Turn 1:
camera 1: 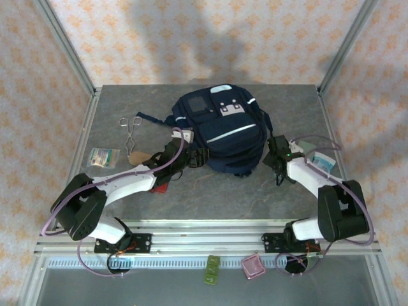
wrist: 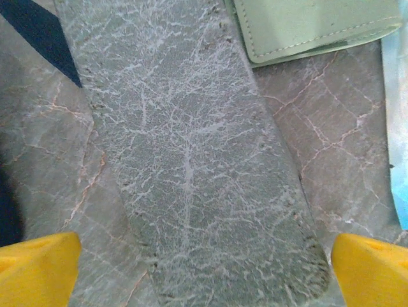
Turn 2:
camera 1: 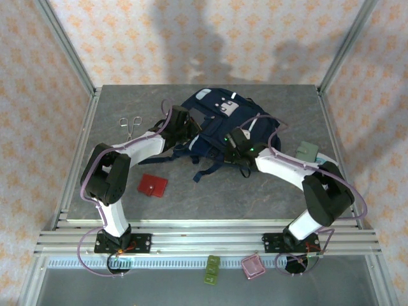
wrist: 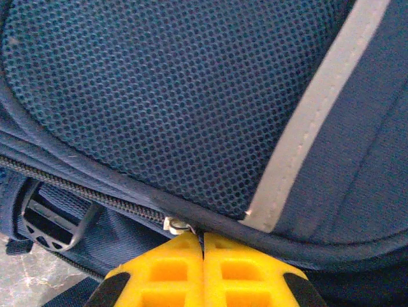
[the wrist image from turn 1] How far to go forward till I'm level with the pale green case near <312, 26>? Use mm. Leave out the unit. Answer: 61
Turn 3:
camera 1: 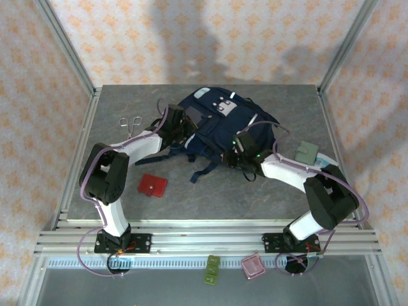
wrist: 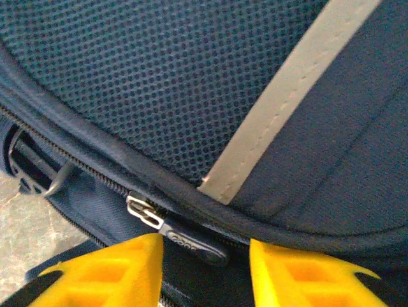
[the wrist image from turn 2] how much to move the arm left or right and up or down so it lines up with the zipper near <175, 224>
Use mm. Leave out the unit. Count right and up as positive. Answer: [-12, +10]
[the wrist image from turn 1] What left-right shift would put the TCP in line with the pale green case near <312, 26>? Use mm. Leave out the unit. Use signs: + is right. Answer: +49
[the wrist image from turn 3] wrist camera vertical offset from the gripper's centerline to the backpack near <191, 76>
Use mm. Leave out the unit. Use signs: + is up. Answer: +61
